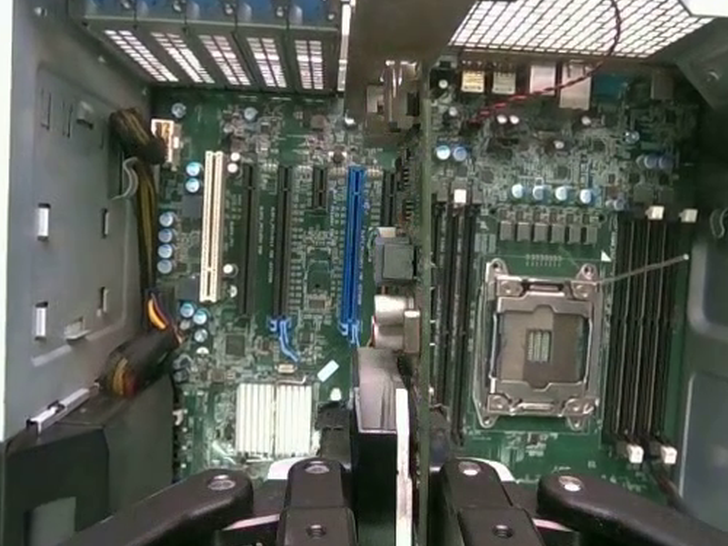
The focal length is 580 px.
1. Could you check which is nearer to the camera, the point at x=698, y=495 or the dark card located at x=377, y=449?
The dark card located at x=377, y=449
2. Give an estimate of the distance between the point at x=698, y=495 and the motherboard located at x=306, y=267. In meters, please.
About 0.267 m
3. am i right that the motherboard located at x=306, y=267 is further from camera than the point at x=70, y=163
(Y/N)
Y
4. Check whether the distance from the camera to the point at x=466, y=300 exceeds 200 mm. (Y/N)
Y
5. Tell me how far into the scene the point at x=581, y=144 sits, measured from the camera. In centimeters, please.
About 34.7 cm
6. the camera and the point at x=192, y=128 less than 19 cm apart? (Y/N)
N
